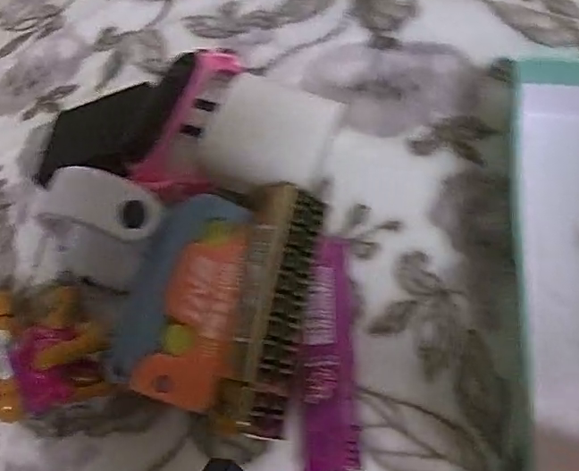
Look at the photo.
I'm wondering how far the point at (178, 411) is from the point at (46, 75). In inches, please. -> 8.3 inches
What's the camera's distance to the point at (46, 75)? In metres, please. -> 0.286 metres
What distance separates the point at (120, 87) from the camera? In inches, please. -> 10.4 inches
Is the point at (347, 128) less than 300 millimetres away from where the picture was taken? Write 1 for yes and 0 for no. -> 1
